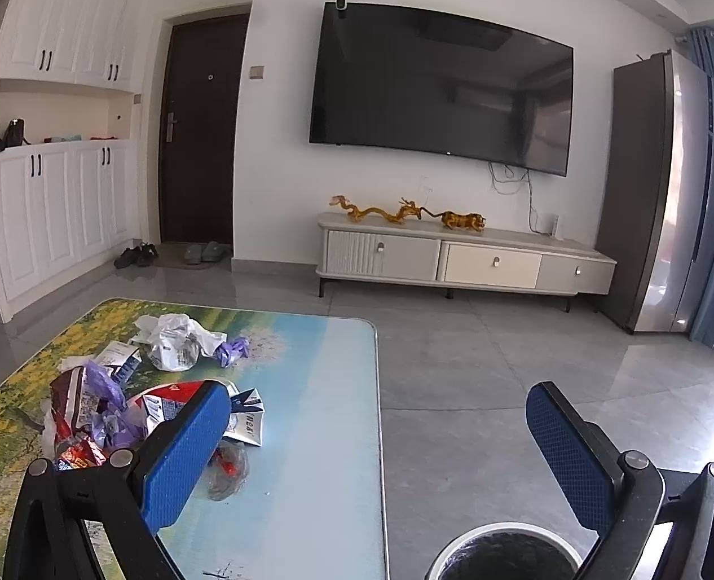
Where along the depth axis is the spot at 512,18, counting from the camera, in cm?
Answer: 150.1 cm
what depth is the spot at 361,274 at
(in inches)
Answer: 71.9 in
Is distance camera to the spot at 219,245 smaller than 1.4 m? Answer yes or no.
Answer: No
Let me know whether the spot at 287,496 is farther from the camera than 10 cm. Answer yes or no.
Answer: Yes
